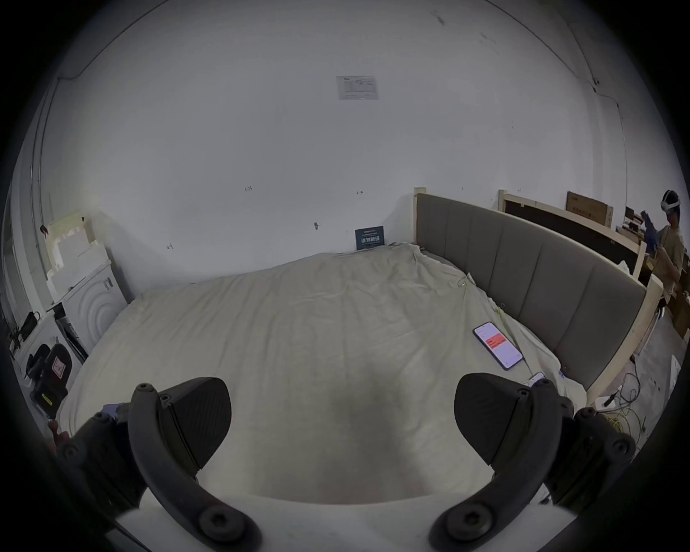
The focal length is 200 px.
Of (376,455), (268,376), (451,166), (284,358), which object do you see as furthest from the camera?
(451,166)

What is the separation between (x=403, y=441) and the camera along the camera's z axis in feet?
1.006

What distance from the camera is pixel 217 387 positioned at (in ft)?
0.245

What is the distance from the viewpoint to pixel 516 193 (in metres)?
1.259

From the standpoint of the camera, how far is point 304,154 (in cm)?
95.4

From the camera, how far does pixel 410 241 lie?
1.287m

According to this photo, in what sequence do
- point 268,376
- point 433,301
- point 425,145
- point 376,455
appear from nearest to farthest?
point 376,455 < point 268,376 < point 433,301 < point 425,145

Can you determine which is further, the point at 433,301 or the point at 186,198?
the point at 186,198

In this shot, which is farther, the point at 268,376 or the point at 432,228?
the point at 432,228

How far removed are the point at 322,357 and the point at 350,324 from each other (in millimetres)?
145

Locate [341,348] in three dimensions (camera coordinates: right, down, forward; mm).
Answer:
(-12, 202, 547)

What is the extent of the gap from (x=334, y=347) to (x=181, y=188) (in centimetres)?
122.4

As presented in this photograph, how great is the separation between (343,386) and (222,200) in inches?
43.84

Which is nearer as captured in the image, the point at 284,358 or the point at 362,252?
the point at 284,358

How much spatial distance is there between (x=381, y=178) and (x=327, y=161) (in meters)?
0.326

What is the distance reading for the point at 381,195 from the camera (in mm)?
1129

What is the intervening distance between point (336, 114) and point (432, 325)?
1113 mm

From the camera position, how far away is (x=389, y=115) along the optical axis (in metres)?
0.915

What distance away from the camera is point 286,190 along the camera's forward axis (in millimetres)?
1024

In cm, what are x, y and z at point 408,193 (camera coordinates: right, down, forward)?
(38.6, -51.1, 114.7)

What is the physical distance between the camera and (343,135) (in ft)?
3.086

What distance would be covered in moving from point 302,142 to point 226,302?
2.940ft

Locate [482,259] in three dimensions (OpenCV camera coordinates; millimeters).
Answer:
(491, -61, 625)
